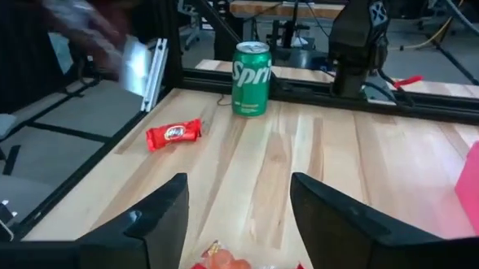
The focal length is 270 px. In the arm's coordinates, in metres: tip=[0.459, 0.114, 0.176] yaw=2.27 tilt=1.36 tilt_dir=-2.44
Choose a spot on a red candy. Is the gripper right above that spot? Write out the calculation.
Red candy: at (180, 132)
Going straight down, the gripper lands: below the picture
Error right in the picture ~ -0.079 m
Error up in the picture ~ 0.283 m
Picture right, in the arm's axes = (cos(yaw), sin(yaw)) = (cos(2.27), sin(2.27)) = (-0.644, 0.765)
Picture up, in the arm's axes = (-sin(yaw), cos(yaw)) = (-0.765, -0.644)
Move = error right * picture right + error up * picture up = -0.079 * (-0.644, 0.765) + 0.283 * (-0.765, -0.644) = (-0.166, -0.243) m
Target = tip + move = (0.459, 0.114) + (-0.166, -0.243) = (0.293, -0.129) m
Length of the move = sqrt((-0.166)**2 + (-0.243)**2) = 0.294 m
Lined up (within 0.02 m)? 0.294 >= 0.02, so no
